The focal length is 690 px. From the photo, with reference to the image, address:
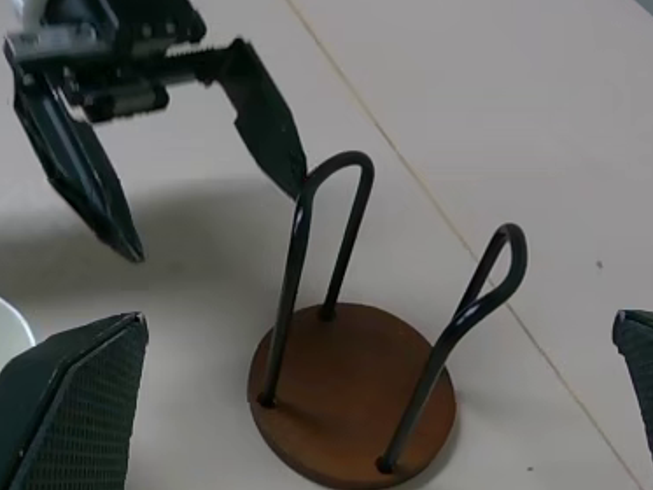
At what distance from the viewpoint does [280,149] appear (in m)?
0.284

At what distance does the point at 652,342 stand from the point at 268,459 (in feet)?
0.818

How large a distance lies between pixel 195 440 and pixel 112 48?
0.175 m

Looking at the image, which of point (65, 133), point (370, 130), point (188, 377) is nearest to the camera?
point (65, 133)

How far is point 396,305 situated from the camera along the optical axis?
1.304ft

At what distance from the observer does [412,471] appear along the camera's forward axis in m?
0.320

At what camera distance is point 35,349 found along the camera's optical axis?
8.2 cm

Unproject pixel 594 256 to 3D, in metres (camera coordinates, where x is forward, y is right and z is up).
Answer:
(0.461, 0.177, -0.008)

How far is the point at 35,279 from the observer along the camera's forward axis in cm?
36.2

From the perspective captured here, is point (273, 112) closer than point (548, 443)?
Yes

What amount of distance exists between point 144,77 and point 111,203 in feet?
0.241

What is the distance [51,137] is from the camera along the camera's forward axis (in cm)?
23.7

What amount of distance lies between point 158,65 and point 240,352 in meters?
0.149

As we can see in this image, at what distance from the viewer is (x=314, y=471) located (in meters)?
0.311

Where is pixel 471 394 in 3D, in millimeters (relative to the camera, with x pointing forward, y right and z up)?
(365, 76, -79)

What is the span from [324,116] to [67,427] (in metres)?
0.455

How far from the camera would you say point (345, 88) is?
0.543 meters

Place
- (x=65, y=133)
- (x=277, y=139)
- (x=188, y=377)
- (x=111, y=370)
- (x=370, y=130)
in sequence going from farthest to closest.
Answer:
(x=370, y=130), (x=188, y=377), (x=277, y=139), (x=65, y=133), (x=111, y=370)

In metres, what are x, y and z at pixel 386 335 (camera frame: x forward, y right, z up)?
(0.371, 0.032, -0.048)

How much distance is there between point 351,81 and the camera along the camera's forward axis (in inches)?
21.66

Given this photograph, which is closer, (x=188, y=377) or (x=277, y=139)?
(x=277, y=139)

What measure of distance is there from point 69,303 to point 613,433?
294mm

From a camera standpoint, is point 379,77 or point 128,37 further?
point 379,77
